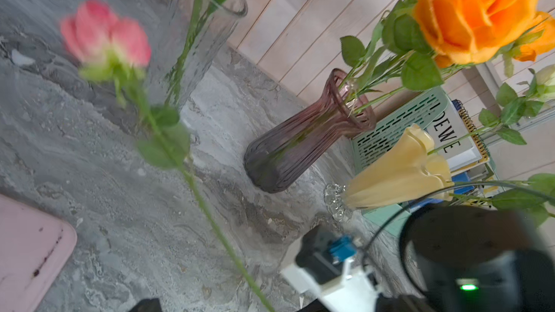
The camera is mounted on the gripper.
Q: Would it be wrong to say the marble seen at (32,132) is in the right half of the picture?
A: yes
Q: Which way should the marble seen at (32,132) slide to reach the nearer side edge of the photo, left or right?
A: left
